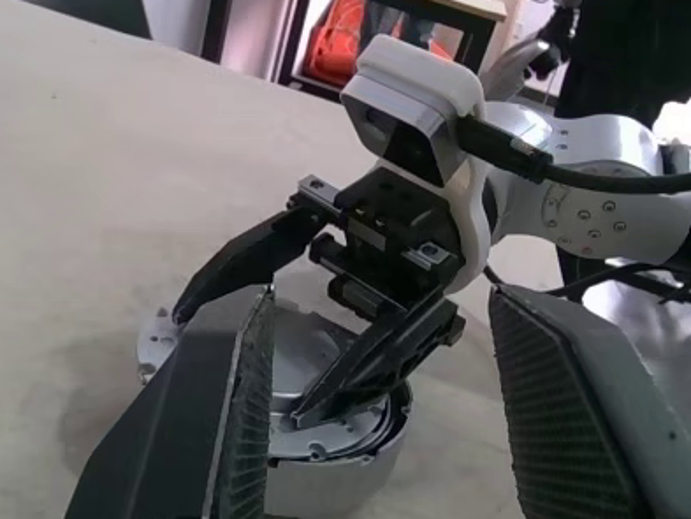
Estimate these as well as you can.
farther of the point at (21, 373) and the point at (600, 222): The point at (600, 222)
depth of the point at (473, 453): 283 millimetres
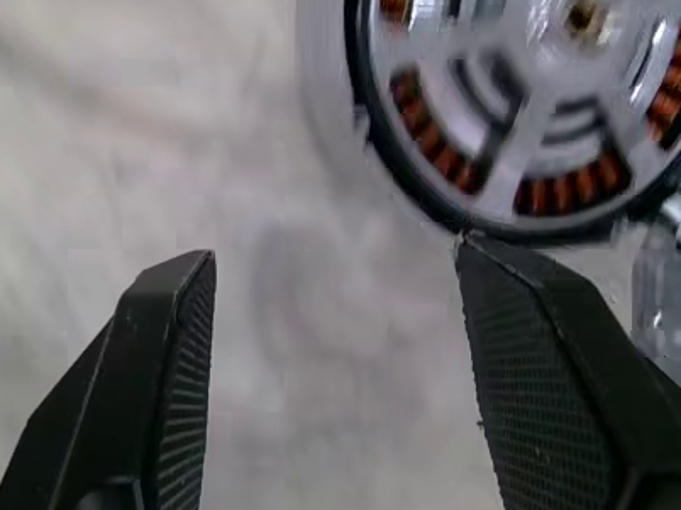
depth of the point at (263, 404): 155 millimetres
